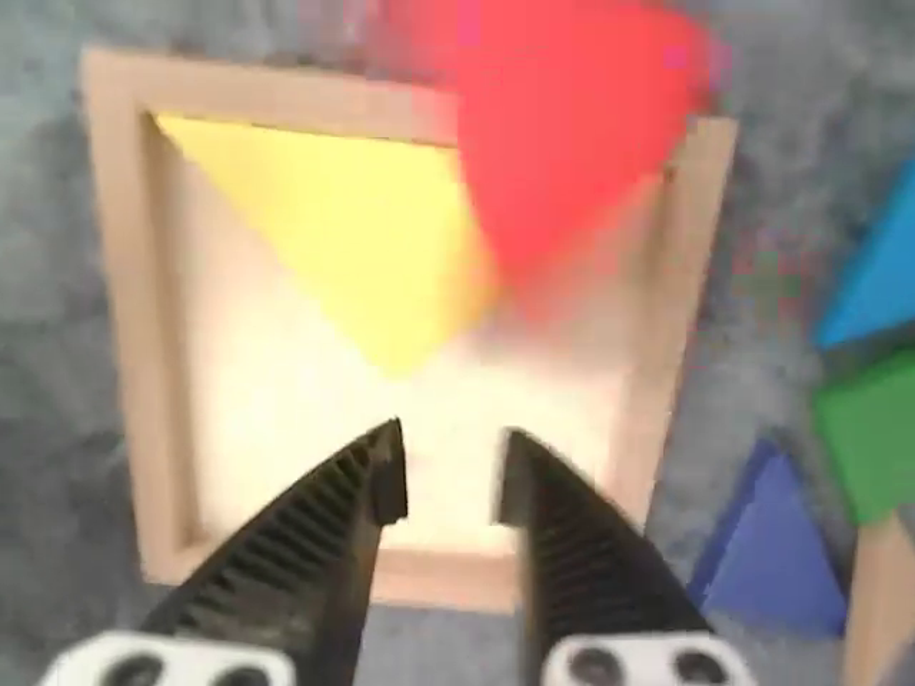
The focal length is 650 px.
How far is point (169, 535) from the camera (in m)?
0.157
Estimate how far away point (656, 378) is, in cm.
13.6
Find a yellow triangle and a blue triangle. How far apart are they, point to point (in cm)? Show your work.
Yellow triangle: pixel (345, 230), depth ~ 12.8 cm
Blue triangle: pixel (772, 559), depth ~ 15.5 cm
Offset in the image plane ~ 12.2 cm
Depth offset = 15.5 - 12.8 = 2.7 cm
Distance = sqrt(offset in the image plane**2 + depth offset**2) = sqrt(12.2**2 + 2.7**2) = 12.5 cm
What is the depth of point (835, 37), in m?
0.119
